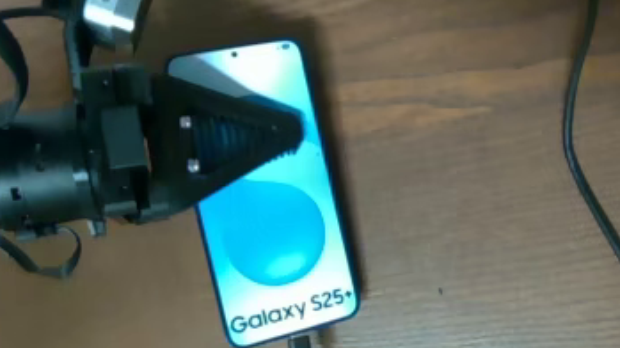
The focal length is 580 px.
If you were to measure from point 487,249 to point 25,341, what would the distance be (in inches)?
12.52

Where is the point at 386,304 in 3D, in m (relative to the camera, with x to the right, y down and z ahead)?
(0.044, 0.074, 0.322)

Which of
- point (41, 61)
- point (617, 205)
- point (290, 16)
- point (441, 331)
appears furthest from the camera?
point (41, 61)

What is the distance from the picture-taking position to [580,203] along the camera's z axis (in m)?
0.295

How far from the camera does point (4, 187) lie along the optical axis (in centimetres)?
25.3

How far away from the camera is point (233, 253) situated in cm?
30.7

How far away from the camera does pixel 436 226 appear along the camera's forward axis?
31.8 cm

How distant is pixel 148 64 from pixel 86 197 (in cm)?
15.7

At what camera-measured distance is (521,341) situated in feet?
0.972

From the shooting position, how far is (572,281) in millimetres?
292

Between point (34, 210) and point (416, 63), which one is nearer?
point (34, 210)

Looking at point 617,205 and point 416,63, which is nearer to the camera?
point 617,205

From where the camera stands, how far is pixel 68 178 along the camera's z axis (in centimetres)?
25.4

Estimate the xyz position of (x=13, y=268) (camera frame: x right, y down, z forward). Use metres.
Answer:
(-0.208, 0.067, 0.410)

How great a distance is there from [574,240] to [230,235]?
181 millimetres

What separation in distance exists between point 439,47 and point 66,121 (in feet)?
0.654

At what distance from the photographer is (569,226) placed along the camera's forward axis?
296 millimetres

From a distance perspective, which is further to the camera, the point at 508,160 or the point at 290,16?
the point at 290,16

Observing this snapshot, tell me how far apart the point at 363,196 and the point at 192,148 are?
0.350 feet

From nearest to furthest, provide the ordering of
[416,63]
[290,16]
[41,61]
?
1. [416,63]
2. [290,16]
3. [41,61]

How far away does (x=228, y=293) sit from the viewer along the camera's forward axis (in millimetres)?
306

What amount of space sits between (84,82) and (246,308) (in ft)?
0.451

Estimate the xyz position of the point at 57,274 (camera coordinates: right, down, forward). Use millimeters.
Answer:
(-169, 68, 390)
